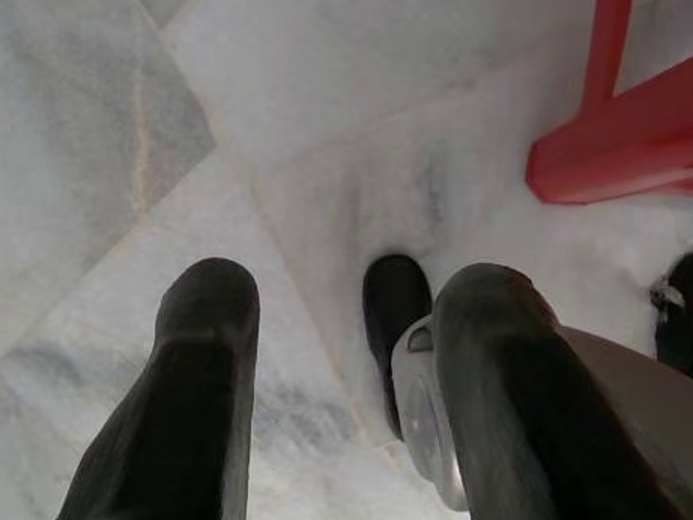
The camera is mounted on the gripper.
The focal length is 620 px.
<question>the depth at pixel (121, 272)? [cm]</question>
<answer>64.3 cm</answer>
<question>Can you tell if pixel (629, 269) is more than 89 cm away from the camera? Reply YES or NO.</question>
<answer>NO</answer>
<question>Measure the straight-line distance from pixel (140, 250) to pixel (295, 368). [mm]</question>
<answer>210 mm</answer>
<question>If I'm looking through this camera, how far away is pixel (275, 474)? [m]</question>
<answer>0.658 m</answer>
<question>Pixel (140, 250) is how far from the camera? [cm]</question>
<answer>64.1 cm</answer>
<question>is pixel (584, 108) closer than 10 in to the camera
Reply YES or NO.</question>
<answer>NO</answer>
